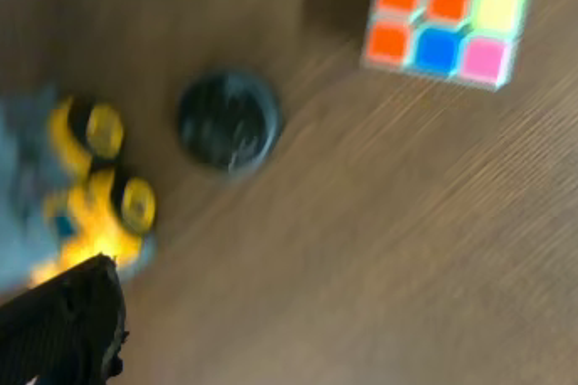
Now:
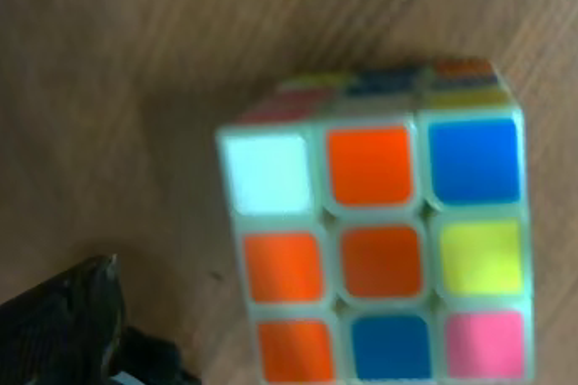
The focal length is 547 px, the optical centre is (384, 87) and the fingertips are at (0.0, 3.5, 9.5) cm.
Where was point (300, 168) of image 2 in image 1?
out of view
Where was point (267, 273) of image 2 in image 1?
out of view
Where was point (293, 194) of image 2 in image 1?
out of view
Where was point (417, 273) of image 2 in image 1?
[462, 9]
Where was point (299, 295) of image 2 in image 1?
[404, 7]
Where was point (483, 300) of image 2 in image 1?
[489, 32]
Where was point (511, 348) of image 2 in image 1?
[495, 62]
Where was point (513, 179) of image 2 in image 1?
out of view
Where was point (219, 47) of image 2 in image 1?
out of view
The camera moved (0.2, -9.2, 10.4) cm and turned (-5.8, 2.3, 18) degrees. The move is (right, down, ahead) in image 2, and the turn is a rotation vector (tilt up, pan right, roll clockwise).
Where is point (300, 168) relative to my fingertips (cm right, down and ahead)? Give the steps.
Same point in image 1: out of view, so can't triangulate
Estimated depth ≈ 10.2 cm
Right of the camera = (x − centre x) × depth ÷ focal length = (300 − 384) × 10.2 ÷ 547 = -1.6 cm
Down from the camera = (y − centre y) × depth ÷ focal length = (168 − 87) × 10.2 ÷ 547 = 1.5 cm
Offset = (right, down, depth) − fingertips = (-1.6, 1.5, 10.2) − (0.0, 3.5, 9.5) = (-1.6, -2.0, 0.7) cm
Between the fingers? maybe
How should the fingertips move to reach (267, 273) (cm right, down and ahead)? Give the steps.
Same point in image 1: out of view, so can't triangulate
Estimated depth ≈ 10.7 cm
Right of the camera = (x − centre x) × depth ÷ focal length = (267 − 384) × 10.7 ÷ 547 = -2.3 cm
Down from the camera = (y − centre y) × depth ÷ focal length = (273 − 87) × 10.7 ÷ 547 = 3.6 cm
Offset = (right, down, depth) − fingertips = (-2.3, 3.6, 10.7) − (0.0, 3.5, 9.5) = (-2.3, 0.1, 1.2) cm
Between the fingers? maybe
